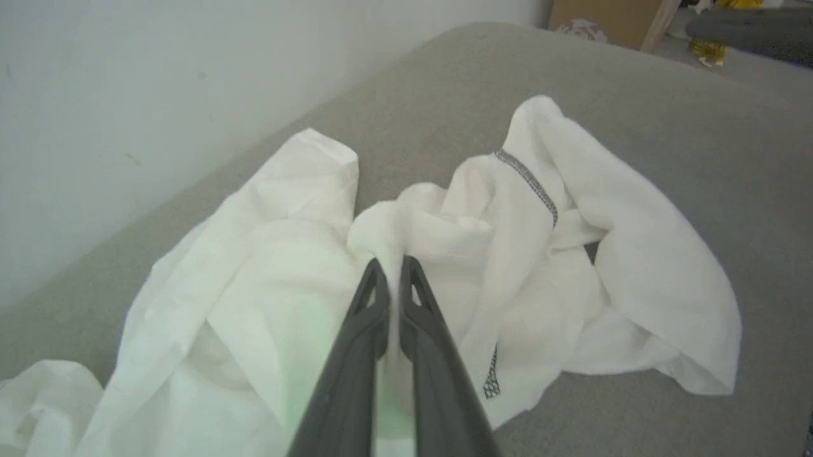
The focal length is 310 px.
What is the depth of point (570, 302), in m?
0.166
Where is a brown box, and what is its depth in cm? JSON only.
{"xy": [625, 23], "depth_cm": 76.9}
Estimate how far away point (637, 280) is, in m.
0.161
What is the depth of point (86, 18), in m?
0.282
